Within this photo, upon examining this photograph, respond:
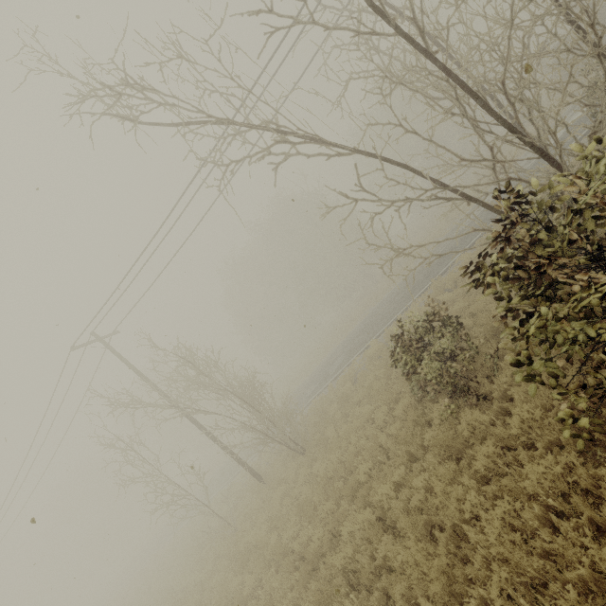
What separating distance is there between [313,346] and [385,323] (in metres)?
22.7

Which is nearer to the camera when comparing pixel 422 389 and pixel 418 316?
pixel 418 316

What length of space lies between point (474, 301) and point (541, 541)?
25.7 feet

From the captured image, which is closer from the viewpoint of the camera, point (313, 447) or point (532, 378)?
point (532, 378)

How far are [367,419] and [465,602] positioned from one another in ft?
23.6

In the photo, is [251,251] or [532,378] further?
[251,251]

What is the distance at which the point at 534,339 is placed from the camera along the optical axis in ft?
12.8

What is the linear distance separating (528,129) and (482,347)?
24798 millimetres

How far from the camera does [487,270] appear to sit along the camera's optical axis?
182 inches

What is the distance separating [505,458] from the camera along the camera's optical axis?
566 cm

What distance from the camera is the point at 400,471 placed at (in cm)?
754

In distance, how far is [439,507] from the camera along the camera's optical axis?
609cm

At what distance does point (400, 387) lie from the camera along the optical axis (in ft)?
36.2

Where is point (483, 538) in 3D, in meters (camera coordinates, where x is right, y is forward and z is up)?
(2.84, 4.77, -3.70)

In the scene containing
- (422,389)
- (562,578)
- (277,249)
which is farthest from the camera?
(277,249)

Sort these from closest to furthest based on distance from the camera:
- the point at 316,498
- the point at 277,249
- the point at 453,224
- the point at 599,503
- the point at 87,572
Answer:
the point at 599,503 → the point at 316,498 → the point at 453,224 → the point at 277,249 → the point at 87,572
